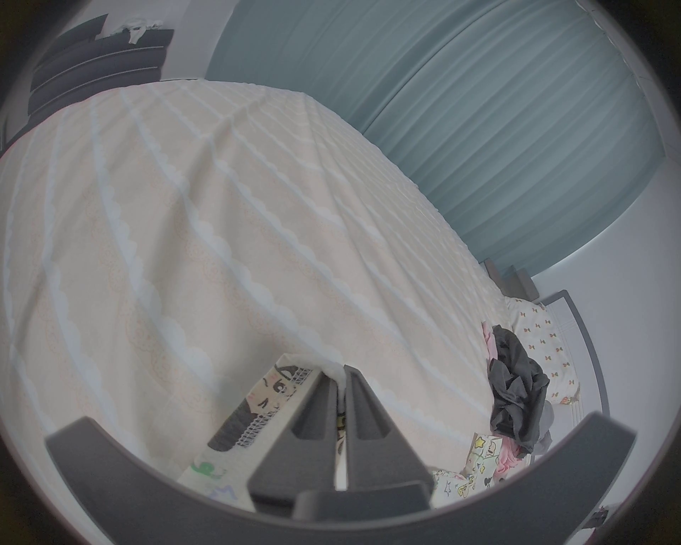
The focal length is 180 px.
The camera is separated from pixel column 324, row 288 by 8 inches.
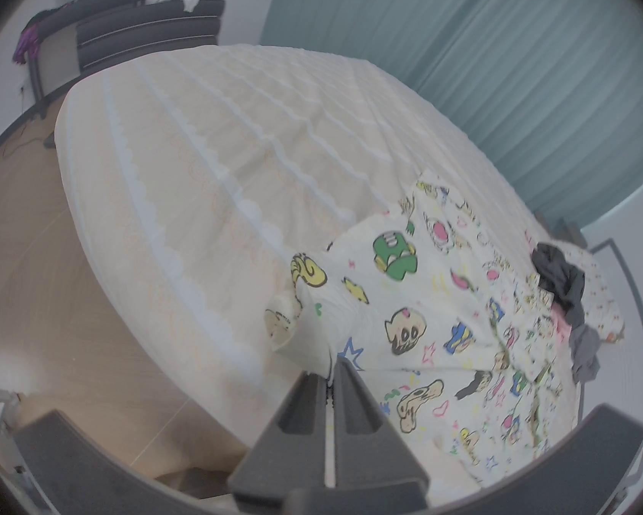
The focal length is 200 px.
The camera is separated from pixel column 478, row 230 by 12 inches.
